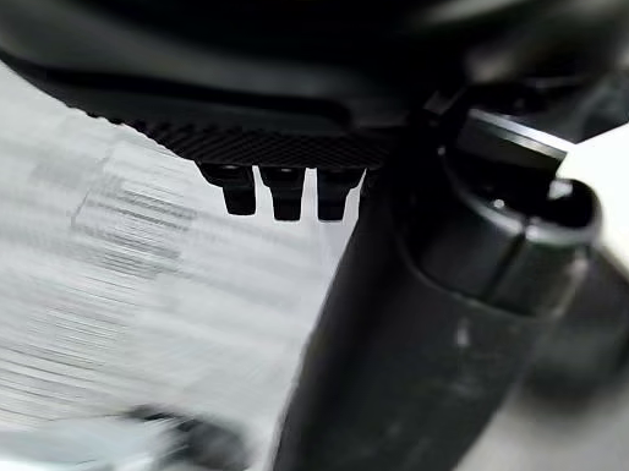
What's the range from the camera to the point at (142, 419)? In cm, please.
53.2 cm
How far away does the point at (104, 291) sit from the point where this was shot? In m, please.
0.601 m
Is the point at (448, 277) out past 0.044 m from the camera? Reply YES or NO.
YES
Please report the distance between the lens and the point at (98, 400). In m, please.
0.531 m
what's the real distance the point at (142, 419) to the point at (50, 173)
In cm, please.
45.2 cm
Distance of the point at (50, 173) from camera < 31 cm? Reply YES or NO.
NO
